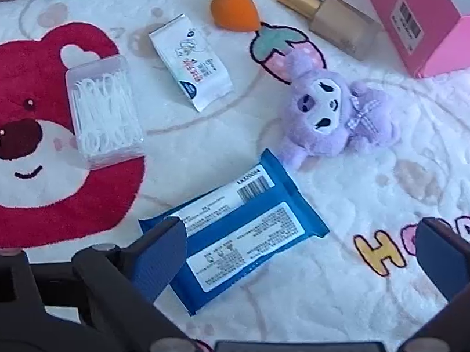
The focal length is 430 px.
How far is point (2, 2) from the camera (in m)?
0.373
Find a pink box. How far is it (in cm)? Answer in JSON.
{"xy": [445, 15], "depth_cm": 34.5}
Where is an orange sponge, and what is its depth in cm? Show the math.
Pixel: (233, 10)
Edges: (210, 8), (256, 8)
Size in the image = 256 - 210 = 46 px
Physical size ≈ 4.4 cm
Depth = focal length × physical size / size in the image = 430 × 4.4 / 46 = 41.1 cm
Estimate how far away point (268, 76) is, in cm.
40.4
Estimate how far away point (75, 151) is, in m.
0.339
